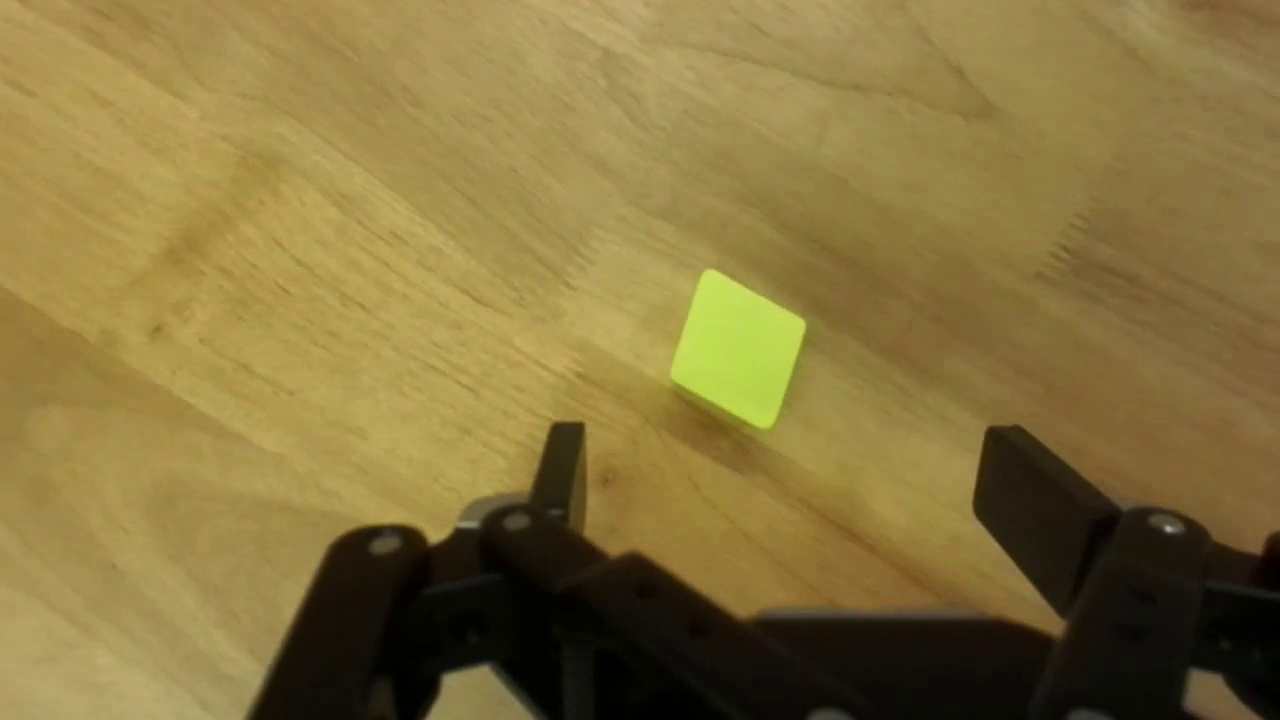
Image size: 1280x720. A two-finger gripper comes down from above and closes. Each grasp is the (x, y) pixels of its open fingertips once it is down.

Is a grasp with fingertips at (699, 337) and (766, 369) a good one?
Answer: No

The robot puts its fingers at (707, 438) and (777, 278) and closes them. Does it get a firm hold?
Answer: Yes

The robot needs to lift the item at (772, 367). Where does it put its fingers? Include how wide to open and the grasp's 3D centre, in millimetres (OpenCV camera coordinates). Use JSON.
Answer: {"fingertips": [[645, 308], [821, 399]], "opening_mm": 54, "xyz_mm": [25, -3, 202]}

